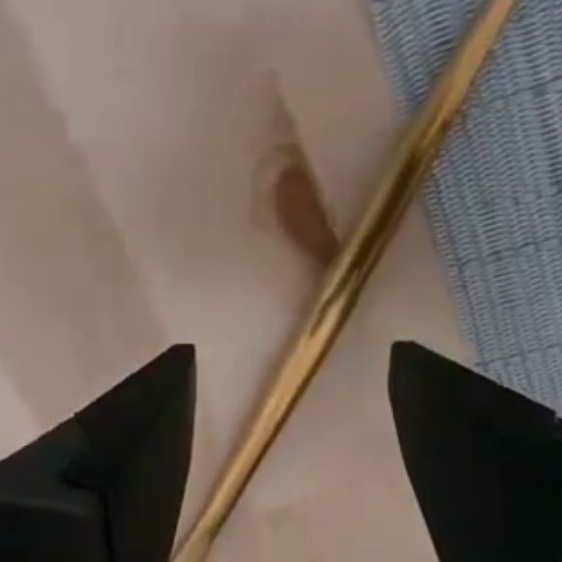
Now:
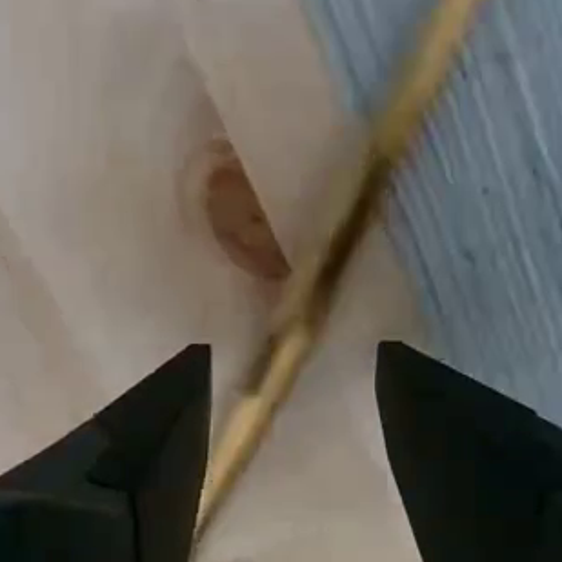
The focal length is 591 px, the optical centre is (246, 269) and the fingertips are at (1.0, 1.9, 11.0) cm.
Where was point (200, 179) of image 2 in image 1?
[272, 175]
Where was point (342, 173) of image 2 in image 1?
[389, 173]
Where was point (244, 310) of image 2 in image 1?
[298, 286]
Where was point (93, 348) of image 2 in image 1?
[165, 317]
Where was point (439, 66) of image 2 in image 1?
[474, 86]
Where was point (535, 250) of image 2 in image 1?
[552, 251]
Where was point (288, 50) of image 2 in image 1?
[352, 67]
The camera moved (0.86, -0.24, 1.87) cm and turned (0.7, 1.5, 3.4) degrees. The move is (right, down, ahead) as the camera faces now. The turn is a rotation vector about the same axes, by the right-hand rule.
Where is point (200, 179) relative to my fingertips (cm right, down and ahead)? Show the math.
Same point in image 1: (272, 175)
Lens distortion: small
With the camera's turn undone = (272, 175) rotated by (-0.7, -1.5, -3.4) degrees = (251, 182)
Shift in x = 251 - 200 = 51 px
Pixels from centre = 251 - 246 = 5 px
Depth = (focal length * move right - pixels from centre * move ahead) / shift = (591 * 0.86 - 5 * 1.87) / 51 = (508.26 - 9.35) / 51 = 498.91 / 51 = 9.8 cm
Right of the camera = (x - centre x) * depth / focal length = (200 - 246) * 9.8 / 591 = -0.8 cm
Down from the camera = (y - centre y) * depth / focal length = (179 - 269) * 9.8 / 591 = -1.5 cm
Offset = (right, down, depth) - fingertips = (-0.8, -1.5, 9.8) - (1.0, 1.9, 11.0) = (-1.8, -3.4, -1.2) cm
Between the fingers? no
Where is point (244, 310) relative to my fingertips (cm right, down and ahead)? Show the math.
Same point in image 1: (298, 286)
Lens distortion: small
With the camera's turn undone = (298, 286) rotated by (-0.7, -1.5, -3.4) degrees = (284, 291)
Shift in x = 284 - 244 = 40 px
Pixels from centre = 284 - 246 = 38 px
Depth = (focal length * move right - pixels from centre * move ahead) / shift = (591 * 0.86 - 38 * 1.87) / 40 = (508.26 - 71.06) / 40 = 437.2 / 40 = 10.9 cm
Right of the camera = (x - centre x) * depth / focal length = (244 - 246) * 10.9 / 591 = 0.0 cm
Down from the camera = (y - centre y) * depth / focal length = (310 - 269) * 10.9 / 591 = 0.8 cm
Offset = (right, down, depth) - fingertips = (0.0, 0.8, 10.9) - (1.0, 1.9, 11.0) = (-1.0, -1.1, -0.1) cm
Between the fingers? maybe
